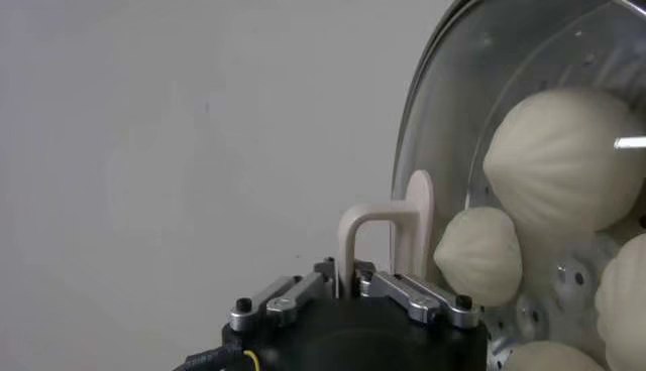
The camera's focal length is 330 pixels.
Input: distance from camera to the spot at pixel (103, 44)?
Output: 46.2 centimetres
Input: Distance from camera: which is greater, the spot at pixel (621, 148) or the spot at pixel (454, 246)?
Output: the spot at pixel (454, 246)
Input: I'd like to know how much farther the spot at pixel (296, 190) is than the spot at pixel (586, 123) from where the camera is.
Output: 34.9 centimetres
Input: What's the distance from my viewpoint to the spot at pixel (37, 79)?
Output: 46.9 centimetres
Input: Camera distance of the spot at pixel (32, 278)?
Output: 48.8 centimetres
